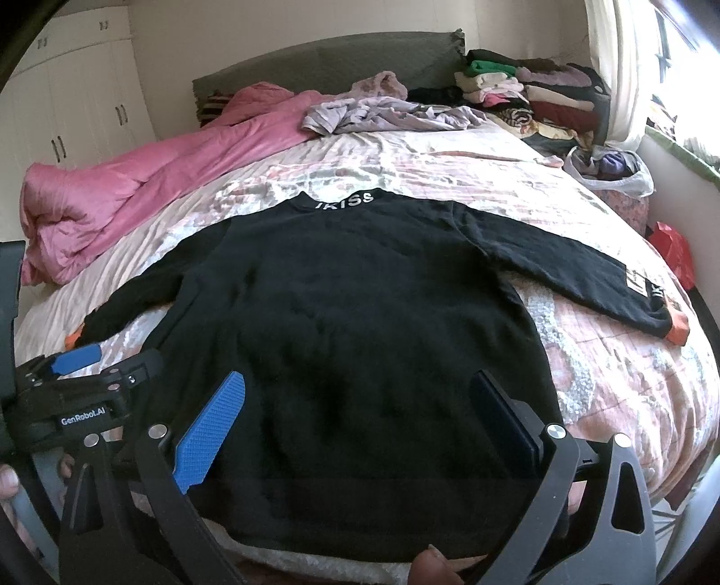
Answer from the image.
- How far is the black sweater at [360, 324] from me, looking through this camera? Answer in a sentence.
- Measured from the camera, the black sweater at [360, 324] is 25.1 centimeters away.
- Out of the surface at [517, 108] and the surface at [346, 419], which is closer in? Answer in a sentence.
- Looking at the surface at [517, 108] and the surface at [346, 419], what sits nearer the lens is the surface at [346, 419].
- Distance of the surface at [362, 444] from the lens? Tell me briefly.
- The scene depth at the surface at [362, 444] is 18.1 centimeters.
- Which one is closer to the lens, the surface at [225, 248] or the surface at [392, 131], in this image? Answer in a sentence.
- Checking the surface at [225, 248] against the surface at [392, 131], the one with less depth is the surface at [225, 248].
